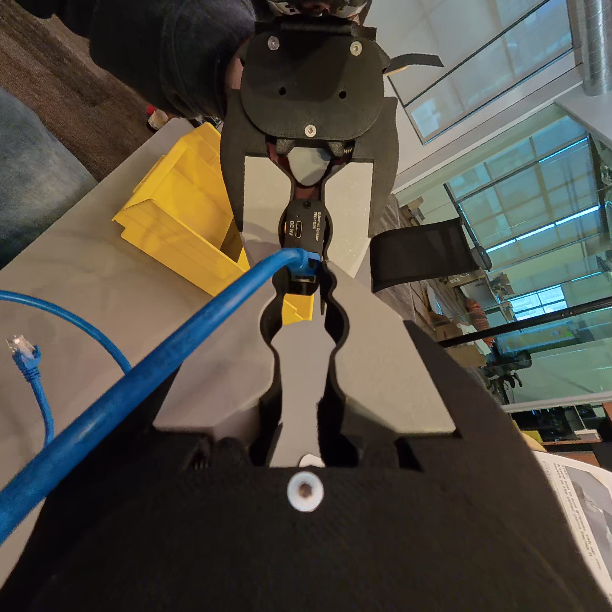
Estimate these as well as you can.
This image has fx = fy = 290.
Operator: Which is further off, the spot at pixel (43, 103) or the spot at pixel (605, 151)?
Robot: spot at pixel (605, 151)
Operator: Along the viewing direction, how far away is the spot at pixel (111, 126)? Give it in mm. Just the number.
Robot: 1205
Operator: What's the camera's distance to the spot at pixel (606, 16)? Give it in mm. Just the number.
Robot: 2948
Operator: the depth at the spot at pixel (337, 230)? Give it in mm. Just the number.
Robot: 166
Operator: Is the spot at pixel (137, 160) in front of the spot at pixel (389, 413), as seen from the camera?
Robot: no
